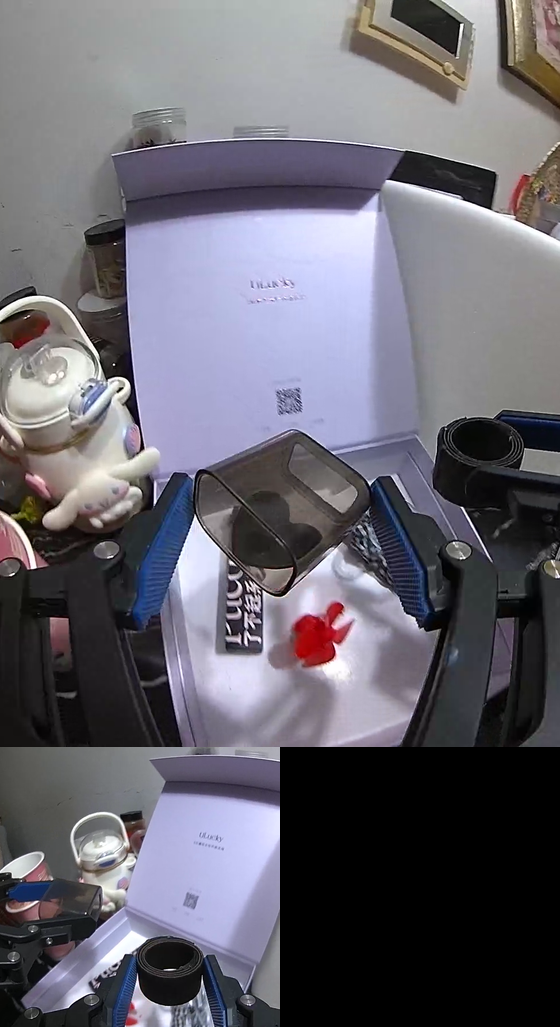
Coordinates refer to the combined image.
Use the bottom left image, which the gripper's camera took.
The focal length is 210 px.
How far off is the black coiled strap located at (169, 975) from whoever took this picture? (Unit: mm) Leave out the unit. 104
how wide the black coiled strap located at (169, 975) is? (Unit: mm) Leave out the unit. 37
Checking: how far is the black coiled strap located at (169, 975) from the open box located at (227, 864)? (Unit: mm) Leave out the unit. 187
